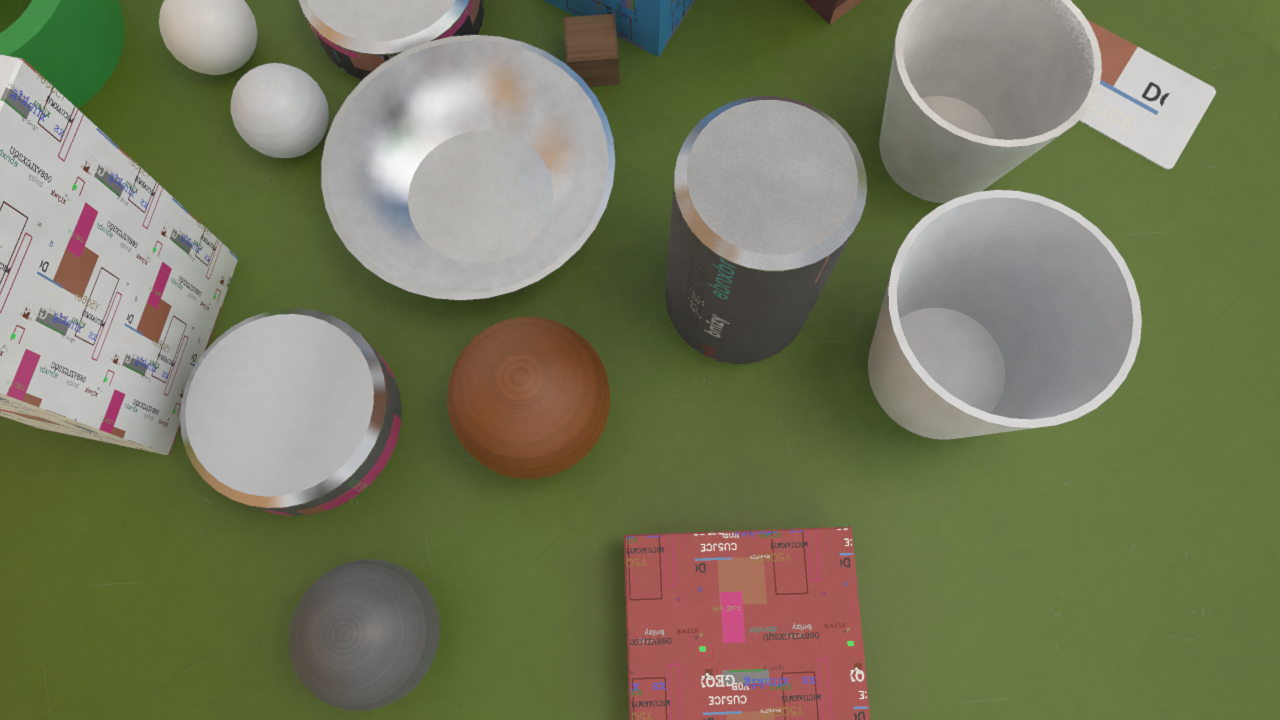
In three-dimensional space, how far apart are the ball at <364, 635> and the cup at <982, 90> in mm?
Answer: 365mm
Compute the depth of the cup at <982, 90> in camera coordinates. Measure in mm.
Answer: 445mm
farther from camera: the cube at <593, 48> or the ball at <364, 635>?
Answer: the cube
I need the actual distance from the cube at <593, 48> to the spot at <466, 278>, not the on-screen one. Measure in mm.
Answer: 126mm
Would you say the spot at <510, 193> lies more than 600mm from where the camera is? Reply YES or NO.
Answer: NO
